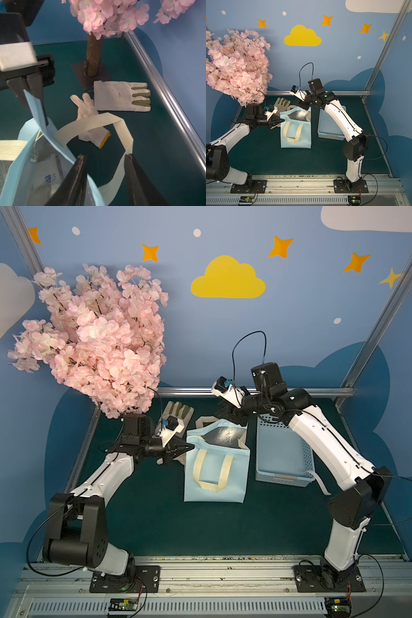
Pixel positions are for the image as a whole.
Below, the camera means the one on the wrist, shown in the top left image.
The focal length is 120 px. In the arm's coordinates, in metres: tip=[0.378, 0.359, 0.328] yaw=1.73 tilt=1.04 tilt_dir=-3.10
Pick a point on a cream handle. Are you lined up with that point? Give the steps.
Cream handle: at (124, 141)
Spot straight below the gripper: (84, 172)
Offset right in the picture ~ 0.041 m
Offset up in the picture ~ 0.031 m
Picture right, in the arm's axes = (cos(yaw), sin(yaw)) = (cos(1.73), sin(1.73)) = (-0.159, 0.987)
Picture up, in the arm's axes = (-sin(yaw), cos(yaw)) = (-0.987, -0.159)
Move = offset right * picture right + offset up * picture up = 0.041 * (-0.159, 0.987) + 0.031 * (-0.987, -0.159) = (-0.037, 0.036) m
Goal = tip + move = (0.378, 0.359) + (-0.037, 0.036) = (0.341, 0.395) m
Distance to move = sqrt((-0.037)**2 + 0.036**2) = 0.052 m
Lined up (within 0.02 m)? 0.052 >= 0.02, so no
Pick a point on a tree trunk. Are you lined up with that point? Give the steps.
Tree trunk: at (93, 55)
Spot straight below the gripper: (84, 172)
Offset right in the picture ~ -0.003 m
Offset up in the picture ~ 0.339 m
Picture right, in the arm's axes = (cos(yaw), sin(yaw)) = (cos(1.73), sin(1.73)) = (-0.159, 0.987)
Picture up, in the arm's axes = (-sin(yaw), cos(yaw)) = (-0.987, -0.159)
Move = offset right * picture right + offset up * picture up = -0.003 * (-0.159, 0.987) + 0.339 * (-0.987, -0.159) = (-0.334, -0.057) m
Goal = tip + move = (0.378, 0.359) + (-0.334, -0.057) = (0.044, 0.302) m
Distance to move = sqrt((-0.334)**2 + (-0.057)**2) = 0.339 m
Lined up (within 0.02 m)? 0.339 >= 0.02, so no
